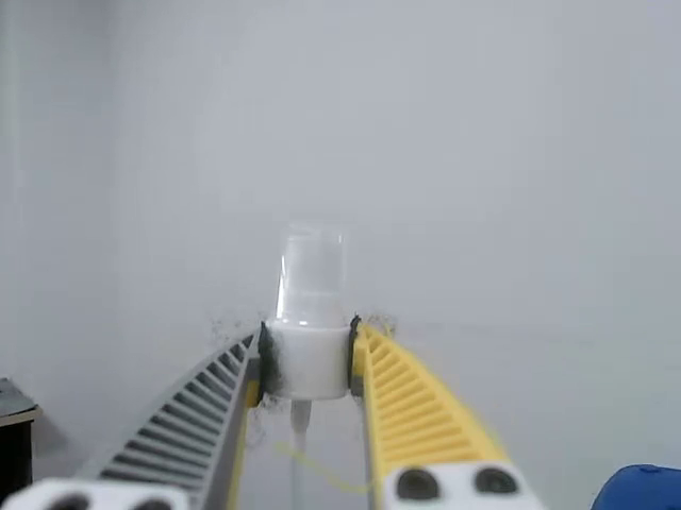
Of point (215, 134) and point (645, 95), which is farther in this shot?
point (215, 134)

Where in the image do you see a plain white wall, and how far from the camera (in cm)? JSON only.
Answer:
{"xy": [512, 159], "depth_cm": 58.0}

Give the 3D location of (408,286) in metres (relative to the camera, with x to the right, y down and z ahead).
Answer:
(0.108, 0.053, 0.658)

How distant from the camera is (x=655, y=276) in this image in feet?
1.600

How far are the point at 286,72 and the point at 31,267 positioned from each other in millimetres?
781

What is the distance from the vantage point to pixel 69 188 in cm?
106.3

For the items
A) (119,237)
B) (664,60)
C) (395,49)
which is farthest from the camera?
(119,237)

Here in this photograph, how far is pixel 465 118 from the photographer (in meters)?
0.613

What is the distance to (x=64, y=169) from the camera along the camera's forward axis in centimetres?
106.3

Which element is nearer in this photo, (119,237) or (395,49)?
(395,49)

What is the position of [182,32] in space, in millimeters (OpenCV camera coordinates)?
(-271, -399, 897)

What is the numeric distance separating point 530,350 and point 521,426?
92mm

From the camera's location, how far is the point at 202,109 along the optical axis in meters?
0.875

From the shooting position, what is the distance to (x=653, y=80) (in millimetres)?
494

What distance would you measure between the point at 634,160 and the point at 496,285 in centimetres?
19.7

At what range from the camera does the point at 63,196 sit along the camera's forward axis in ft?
3.511

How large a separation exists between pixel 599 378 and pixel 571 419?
57 millimetres

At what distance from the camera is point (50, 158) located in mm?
1067
